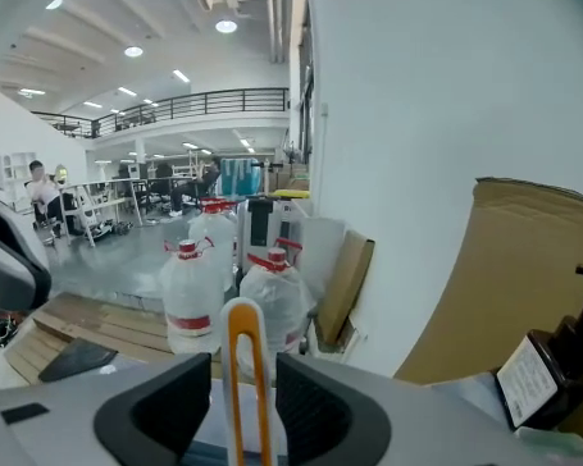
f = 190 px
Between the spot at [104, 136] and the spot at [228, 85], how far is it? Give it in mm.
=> I'd say 4354 mm.
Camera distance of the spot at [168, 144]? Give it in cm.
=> 539.4 cm from the camera.
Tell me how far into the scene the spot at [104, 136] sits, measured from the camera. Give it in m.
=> Close to 4.325 m.
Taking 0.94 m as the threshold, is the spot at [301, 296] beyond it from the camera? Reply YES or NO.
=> NO
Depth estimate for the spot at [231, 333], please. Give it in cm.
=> Approximately 9.0 cm.
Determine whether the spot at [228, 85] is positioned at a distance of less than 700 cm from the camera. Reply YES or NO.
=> YES
